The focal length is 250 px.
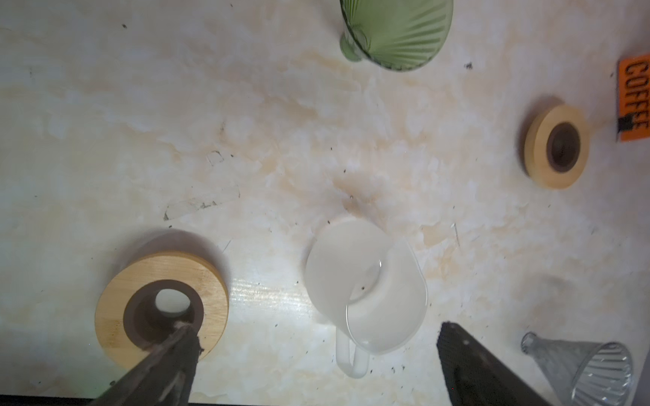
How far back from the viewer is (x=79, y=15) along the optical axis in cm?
18.8

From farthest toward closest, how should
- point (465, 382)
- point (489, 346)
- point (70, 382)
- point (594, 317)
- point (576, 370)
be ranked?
1. point (594, 317)
2. point (489, 346)
3. point (576, 370)
4. point (70, 382)
5. point (465, 382)

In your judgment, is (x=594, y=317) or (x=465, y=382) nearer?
(x=465, y=382)

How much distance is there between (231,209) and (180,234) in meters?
0.05

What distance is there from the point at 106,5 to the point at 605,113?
62.6 centimetres

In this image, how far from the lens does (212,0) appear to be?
21.5 centimetres

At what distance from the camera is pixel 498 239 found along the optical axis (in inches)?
13.85

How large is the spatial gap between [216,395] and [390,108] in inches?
13.35

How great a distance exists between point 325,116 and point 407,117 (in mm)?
98

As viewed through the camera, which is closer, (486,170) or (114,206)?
(114,206)

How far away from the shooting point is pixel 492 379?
70 millimetres

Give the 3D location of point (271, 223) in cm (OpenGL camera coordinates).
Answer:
(-5.4, -1.9, -25.5)

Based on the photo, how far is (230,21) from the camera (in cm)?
22.1

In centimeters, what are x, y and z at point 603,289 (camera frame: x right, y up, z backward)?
(46.1, -13.5, -43.7)

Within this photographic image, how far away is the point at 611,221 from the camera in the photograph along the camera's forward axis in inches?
16.65

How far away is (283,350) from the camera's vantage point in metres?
0.28

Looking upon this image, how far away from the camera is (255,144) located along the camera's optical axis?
241 mm

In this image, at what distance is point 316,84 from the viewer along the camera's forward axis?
0.25 metres

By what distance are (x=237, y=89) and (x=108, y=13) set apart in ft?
0.36

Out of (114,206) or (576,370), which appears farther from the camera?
(576,370)

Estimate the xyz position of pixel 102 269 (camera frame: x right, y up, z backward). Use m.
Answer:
(-0.195, -0.054, -0.215)

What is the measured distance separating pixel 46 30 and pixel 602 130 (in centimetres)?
66.6

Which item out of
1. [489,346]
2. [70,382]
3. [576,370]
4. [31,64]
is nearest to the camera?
[31,64]
